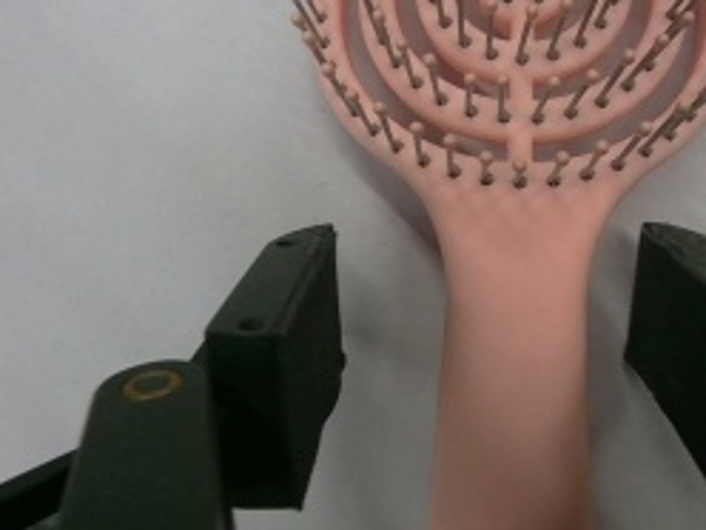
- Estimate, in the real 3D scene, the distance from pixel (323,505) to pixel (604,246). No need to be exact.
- 0.07 meters
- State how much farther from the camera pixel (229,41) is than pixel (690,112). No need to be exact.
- Close to 0.03 meters.
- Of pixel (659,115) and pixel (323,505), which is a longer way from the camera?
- It's pixel (323,505).
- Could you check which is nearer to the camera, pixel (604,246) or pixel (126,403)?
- Should be pixel (126,403).
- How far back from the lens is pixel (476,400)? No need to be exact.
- Pixel (476,400) sits about 0.08 meters away.
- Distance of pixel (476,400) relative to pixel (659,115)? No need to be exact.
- Looks like 0.05 meters.
